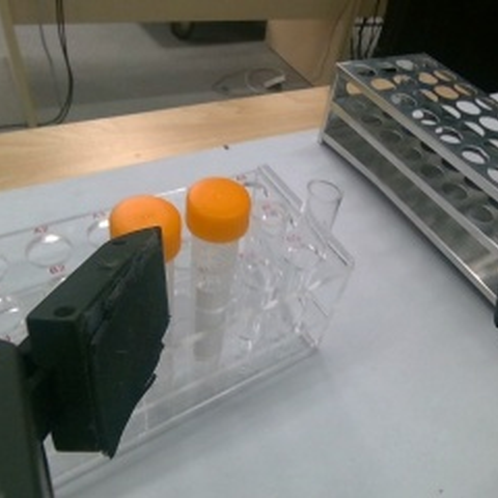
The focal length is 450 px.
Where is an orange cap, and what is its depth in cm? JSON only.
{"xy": [216, 202], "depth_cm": 14.2}
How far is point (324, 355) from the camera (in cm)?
25.4
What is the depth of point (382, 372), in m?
0.252
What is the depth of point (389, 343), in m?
0.267
